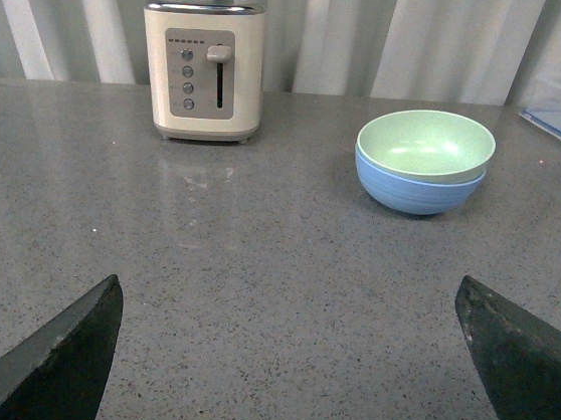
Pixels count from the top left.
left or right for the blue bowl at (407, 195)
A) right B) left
A) right
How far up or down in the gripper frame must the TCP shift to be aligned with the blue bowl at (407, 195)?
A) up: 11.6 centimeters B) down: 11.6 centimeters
B) down: 11.6 centimeters
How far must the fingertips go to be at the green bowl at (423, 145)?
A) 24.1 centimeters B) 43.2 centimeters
B) 43.2 centimeters
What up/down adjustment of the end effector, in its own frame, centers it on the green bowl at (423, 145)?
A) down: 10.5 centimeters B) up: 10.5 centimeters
A) down: 10.5 centimeters
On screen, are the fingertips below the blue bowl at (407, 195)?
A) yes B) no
A) yes
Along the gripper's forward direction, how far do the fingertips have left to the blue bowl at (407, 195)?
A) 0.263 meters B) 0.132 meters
A) 0.263 meters
